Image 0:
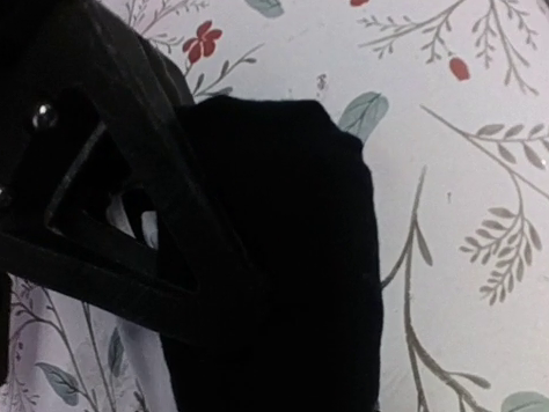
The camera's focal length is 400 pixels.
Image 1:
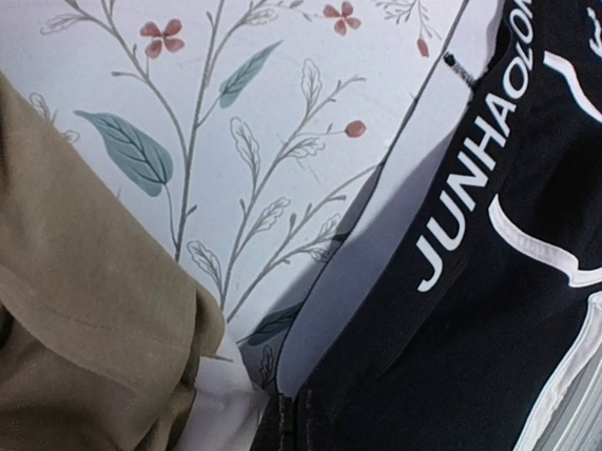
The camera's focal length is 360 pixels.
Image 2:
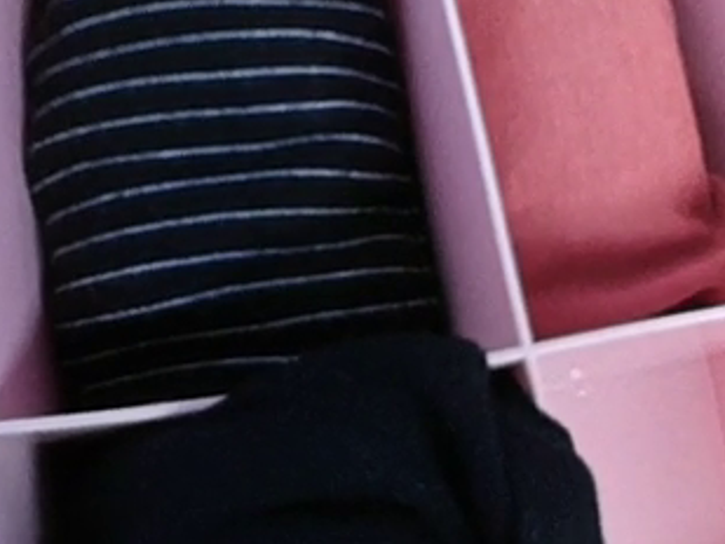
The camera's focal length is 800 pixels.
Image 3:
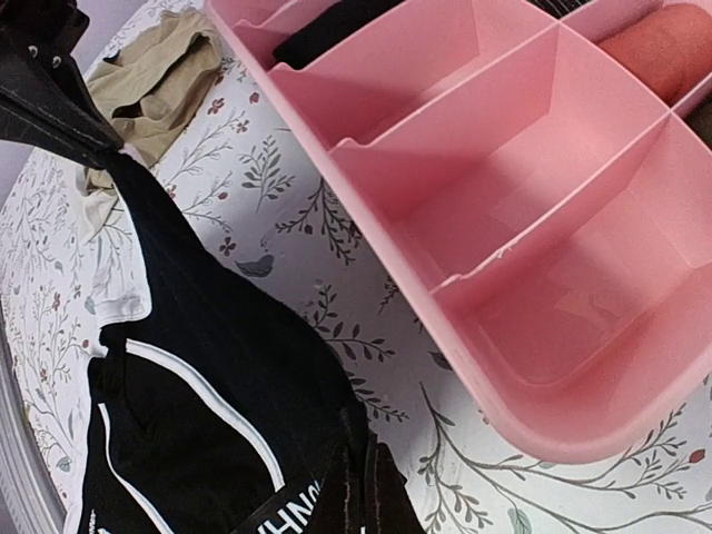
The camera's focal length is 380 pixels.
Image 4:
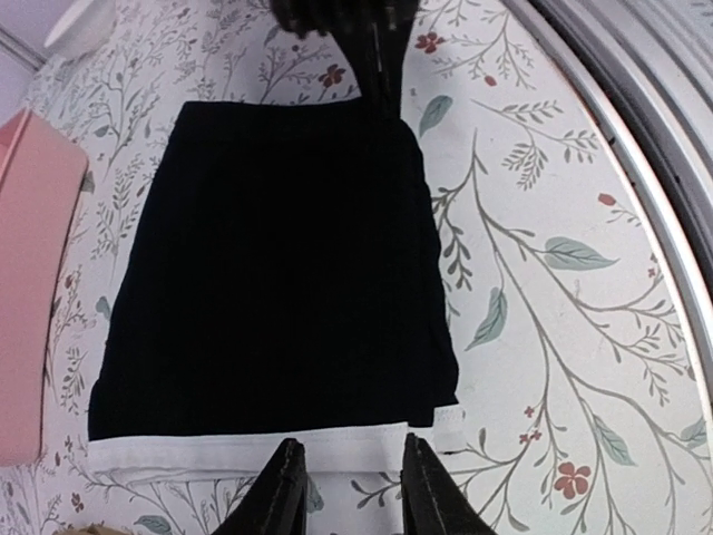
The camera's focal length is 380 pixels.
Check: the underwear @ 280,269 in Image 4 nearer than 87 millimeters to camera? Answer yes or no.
no

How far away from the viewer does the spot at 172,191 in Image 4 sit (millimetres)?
about 216 millimeters

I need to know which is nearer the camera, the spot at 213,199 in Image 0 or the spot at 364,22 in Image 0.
the spot at 213,199 in Image 0

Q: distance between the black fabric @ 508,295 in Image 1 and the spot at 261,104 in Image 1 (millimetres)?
about 127 millimeters

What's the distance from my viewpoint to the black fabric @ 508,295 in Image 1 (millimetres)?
about 137 millimeters

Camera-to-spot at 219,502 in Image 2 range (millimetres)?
about 78 millimeters

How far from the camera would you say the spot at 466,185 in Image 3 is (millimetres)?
about 180 millimeters

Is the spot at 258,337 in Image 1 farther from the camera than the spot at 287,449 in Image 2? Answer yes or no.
yes

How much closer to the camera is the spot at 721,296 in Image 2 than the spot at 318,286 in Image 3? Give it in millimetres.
93 millimeters

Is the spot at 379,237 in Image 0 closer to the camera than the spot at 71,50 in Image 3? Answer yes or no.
yes

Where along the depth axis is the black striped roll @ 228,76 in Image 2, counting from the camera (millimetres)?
about 98 millimeters

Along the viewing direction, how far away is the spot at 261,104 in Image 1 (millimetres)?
about 105 millimeters

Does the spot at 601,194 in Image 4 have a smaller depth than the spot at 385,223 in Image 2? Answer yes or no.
no

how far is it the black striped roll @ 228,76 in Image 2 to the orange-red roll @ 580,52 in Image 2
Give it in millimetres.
about 51 millimeters

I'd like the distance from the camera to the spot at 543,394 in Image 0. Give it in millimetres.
about 78 millimeters

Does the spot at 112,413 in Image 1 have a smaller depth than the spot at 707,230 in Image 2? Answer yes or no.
yes

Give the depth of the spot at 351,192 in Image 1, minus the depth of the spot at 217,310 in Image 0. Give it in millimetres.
42 millimeters

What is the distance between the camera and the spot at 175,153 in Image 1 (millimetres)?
about 97 millimeters

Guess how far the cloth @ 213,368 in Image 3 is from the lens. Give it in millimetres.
about 192 millimeters

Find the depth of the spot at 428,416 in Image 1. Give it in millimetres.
about 127 millimeters

